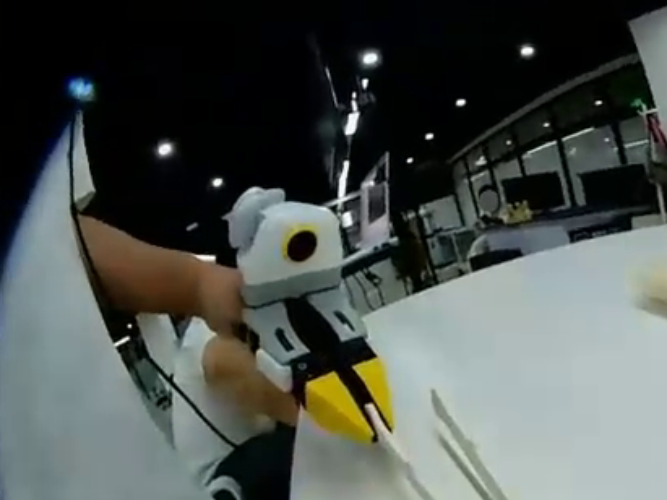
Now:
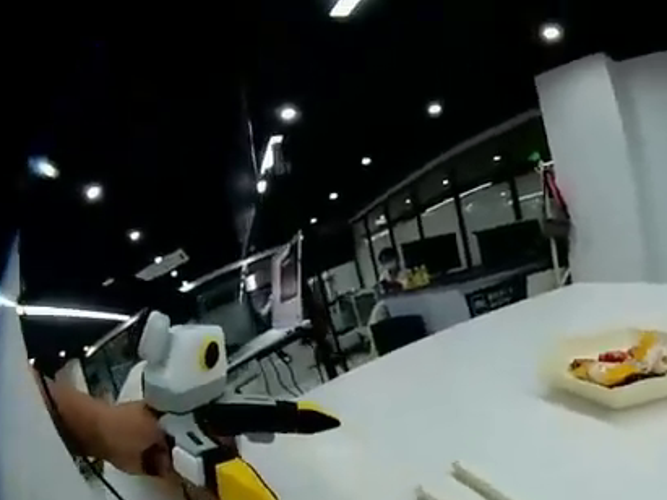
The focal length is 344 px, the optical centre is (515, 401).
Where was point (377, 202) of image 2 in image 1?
[476, 142]
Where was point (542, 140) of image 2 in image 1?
[644, 86]
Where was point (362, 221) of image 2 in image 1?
[461, 161]
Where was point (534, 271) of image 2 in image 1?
[640, 214]
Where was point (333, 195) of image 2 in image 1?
[429, 135]
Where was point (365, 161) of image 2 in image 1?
[460, 102]
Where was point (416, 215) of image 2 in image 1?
[517, 156]
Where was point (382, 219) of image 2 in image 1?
[482, 160]
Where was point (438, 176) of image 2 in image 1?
[539, 118]
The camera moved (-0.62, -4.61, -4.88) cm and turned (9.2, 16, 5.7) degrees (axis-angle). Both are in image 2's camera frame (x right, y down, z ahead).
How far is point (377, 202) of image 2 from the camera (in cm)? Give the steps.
Same point in image 1: (476, 142)
Lens distortion: too large to triangulate
Depth ≈ 457.4 cm
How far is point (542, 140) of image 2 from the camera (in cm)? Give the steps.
Same point in image 1: (644, 86)
Lens distortion: too large to triangulate
Depth ≈ 296.5 cm
